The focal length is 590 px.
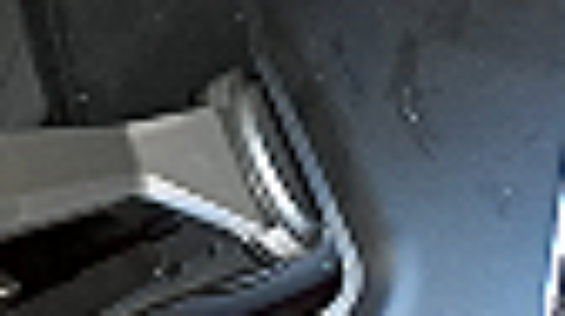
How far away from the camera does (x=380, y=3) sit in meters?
0.402

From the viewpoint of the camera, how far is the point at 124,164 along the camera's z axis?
0.816 ft

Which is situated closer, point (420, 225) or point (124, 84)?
point (420, 225)

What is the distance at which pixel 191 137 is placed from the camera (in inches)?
11.77

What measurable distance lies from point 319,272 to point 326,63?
0.507 feet

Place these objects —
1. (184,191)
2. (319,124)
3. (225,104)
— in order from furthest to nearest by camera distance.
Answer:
1. (319,124)
2. (225,104)
3. (184,191)

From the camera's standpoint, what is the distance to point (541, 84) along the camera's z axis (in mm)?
371

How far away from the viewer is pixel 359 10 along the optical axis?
1.332ft

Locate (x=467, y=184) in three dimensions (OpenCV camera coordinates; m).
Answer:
(0.118, 0.017, 0.383)

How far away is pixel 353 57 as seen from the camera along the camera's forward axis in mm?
406

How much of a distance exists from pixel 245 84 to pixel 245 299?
0.181 m

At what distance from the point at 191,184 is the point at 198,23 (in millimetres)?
227

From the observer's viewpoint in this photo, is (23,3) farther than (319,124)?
Yes

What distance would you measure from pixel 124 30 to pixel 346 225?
256 mm

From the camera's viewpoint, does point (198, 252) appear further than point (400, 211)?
No

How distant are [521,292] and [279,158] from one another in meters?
0.171

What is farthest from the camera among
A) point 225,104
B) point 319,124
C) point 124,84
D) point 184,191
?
point 124,84

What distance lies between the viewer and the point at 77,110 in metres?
0.500

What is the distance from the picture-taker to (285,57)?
0.421 m

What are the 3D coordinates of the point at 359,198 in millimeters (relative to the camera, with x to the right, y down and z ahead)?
(52, 27, 403)

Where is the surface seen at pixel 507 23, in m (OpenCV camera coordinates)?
(0.142, -0.086, 0.377)

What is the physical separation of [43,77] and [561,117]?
0.398 meters

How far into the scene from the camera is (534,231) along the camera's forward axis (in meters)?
0.371
